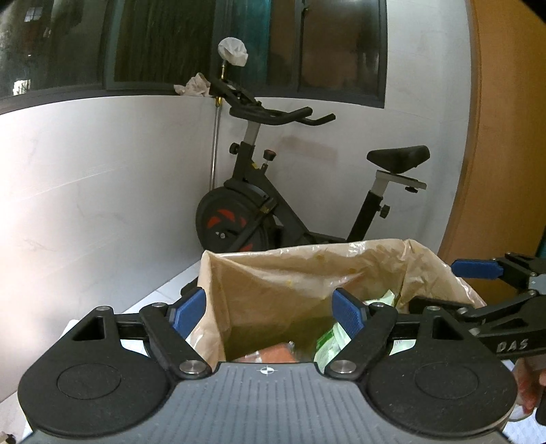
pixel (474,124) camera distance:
0.421 m
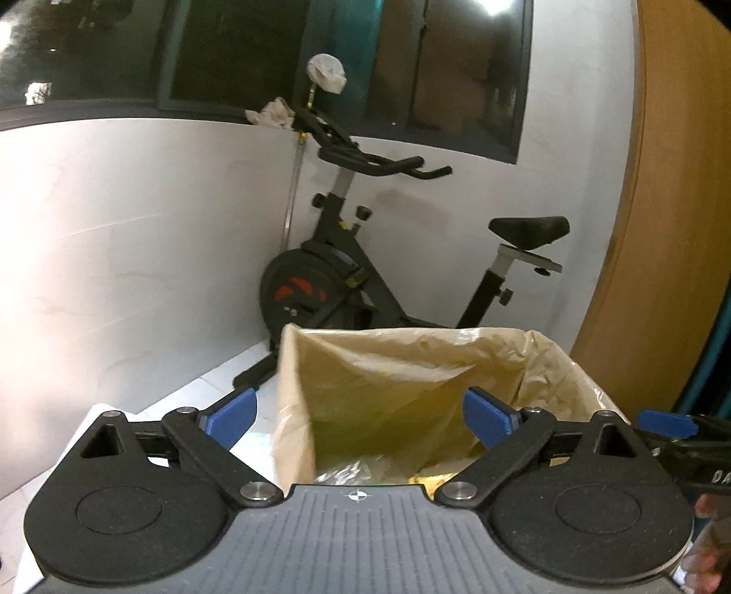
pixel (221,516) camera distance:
0.050 m
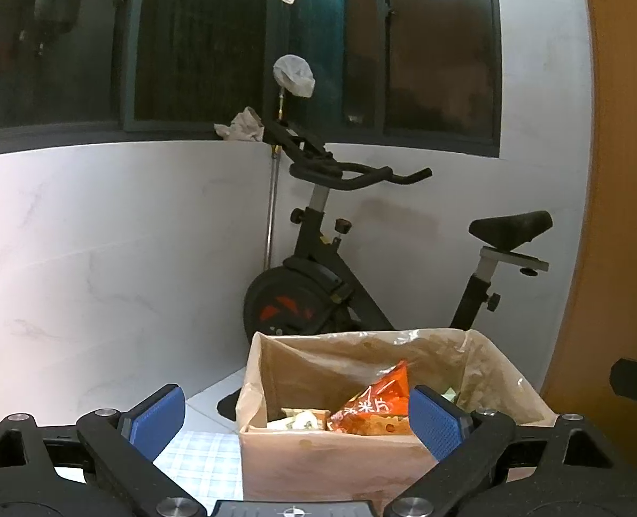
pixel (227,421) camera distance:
1.378 m
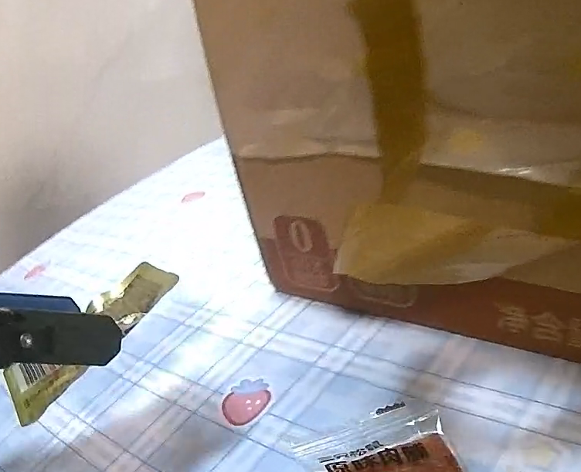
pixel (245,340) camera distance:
0.294 m
